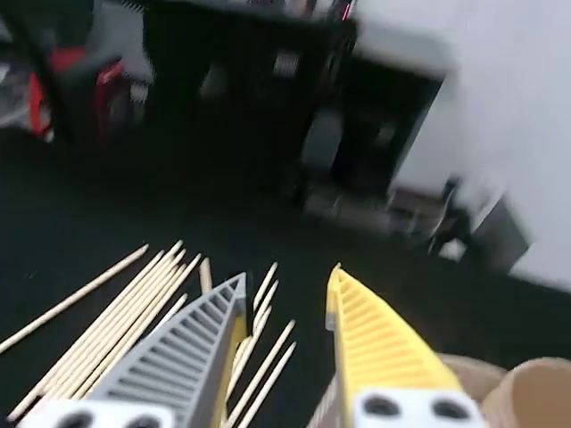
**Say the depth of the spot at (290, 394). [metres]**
Its depth is about 0.339 m.

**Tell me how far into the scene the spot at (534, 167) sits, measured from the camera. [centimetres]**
It's roughly 106.1 cm from the lens.

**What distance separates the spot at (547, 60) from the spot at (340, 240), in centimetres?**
It's about 85.6 cm.

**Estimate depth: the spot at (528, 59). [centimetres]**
The depth is 99.6 cm.

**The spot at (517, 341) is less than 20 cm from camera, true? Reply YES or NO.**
NO

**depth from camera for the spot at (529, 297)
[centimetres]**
Depth: 47.4 cm.

